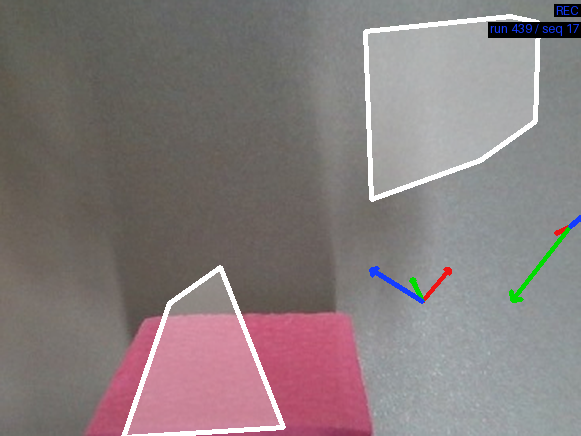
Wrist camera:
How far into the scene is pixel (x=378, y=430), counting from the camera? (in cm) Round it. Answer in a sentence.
That's 20cm.
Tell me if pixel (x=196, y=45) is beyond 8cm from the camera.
Yep.
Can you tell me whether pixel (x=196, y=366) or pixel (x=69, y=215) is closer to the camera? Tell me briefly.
Pixel (x=196, y=366).
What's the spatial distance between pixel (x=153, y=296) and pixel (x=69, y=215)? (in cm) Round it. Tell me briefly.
About 4cm.
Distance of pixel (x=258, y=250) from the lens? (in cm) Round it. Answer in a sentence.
I'd estimate 20cm.
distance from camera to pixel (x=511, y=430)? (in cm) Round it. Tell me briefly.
Maybe 20cm.
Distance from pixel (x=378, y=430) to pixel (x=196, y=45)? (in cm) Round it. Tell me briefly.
Roughly 14cm.
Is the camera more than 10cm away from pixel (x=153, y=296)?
Yep.
